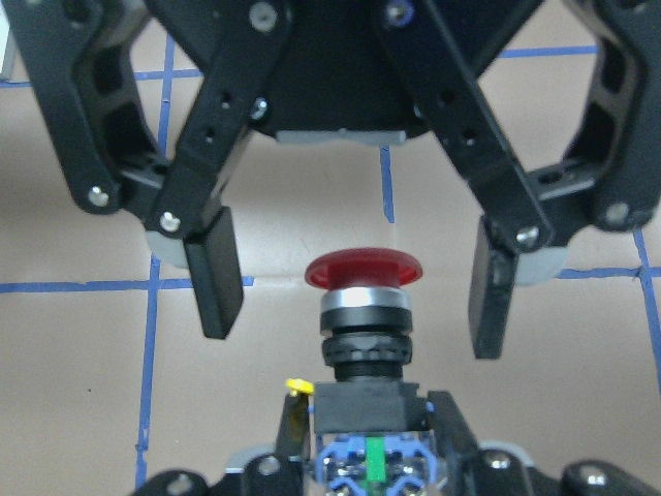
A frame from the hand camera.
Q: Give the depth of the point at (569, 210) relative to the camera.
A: 117 mm
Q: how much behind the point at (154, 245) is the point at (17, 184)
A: 393 mm
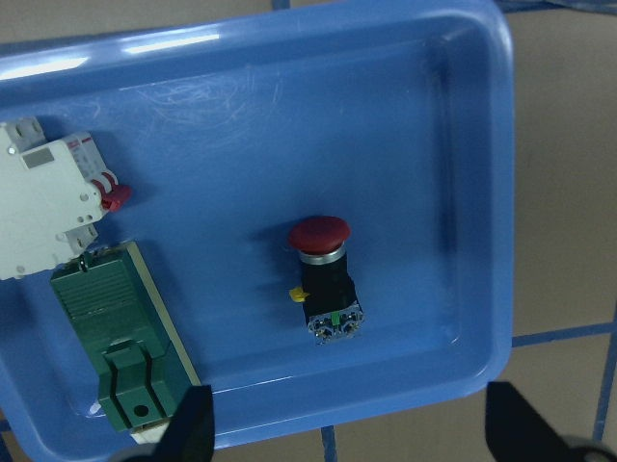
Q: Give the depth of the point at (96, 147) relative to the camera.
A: 258 mm
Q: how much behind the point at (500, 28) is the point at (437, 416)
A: 130 mm
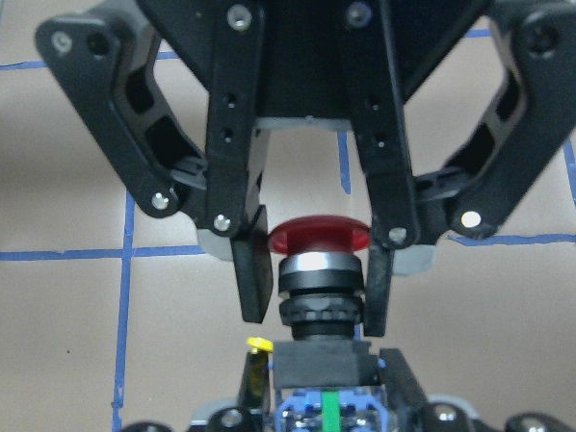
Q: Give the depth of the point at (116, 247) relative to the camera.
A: 492 mm
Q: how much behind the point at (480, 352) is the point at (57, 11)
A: 146 mm
